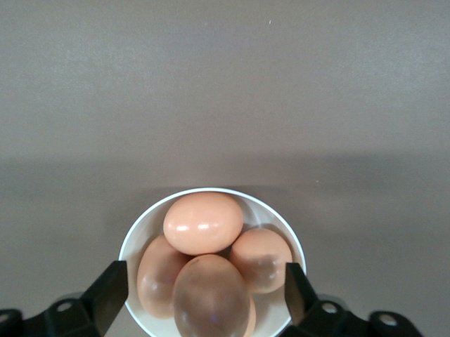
Prompt: How big is the gap between the gripper tips and the bowl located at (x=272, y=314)? No need to be exact. Reply in plain English.
Response: Around 6 cm, I'd say.

Prompt: How big is the gap between the gripper tips and the egg located at (x=204, y=221)? No need to be exact. Reply in plain English.
Response: Around 3 cm, I'd say.

